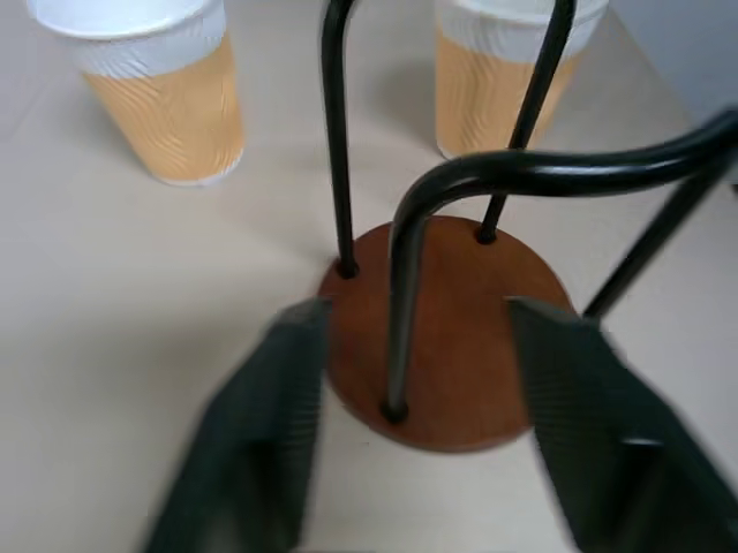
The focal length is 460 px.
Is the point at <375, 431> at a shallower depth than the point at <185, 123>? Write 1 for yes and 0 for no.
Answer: 1
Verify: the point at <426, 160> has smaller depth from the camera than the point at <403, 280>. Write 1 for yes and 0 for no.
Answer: 0
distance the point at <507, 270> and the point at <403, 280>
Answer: It's about 11.8 centimetres.
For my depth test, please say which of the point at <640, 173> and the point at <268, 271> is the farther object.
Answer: The point at <268, 271> is further.
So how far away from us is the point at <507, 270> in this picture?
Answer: The depth is 20.1 centimetres.
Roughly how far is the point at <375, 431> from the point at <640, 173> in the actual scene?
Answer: 13.0 centimetres or so.
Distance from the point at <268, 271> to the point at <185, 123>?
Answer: I'd say 7.7 centimetres.
